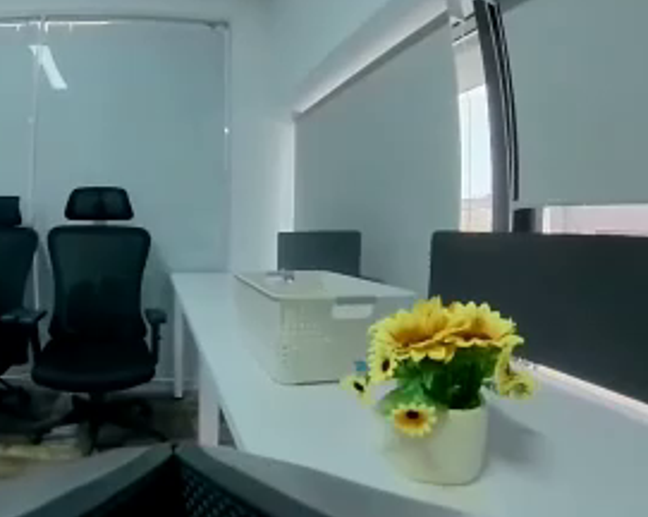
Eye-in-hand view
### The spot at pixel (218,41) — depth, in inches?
That's 79.4 inches.

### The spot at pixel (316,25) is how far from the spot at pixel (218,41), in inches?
31.6 inches

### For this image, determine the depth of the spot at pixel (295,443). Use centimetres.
Its depth is about 39.0 centimetres.

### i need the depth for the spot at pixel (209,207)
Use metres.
I'd say 2.040 metres.

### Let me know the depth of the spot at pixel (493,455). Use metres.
Maybe 0.398 metres.

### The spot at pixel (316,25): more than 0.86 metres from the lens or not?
Yes

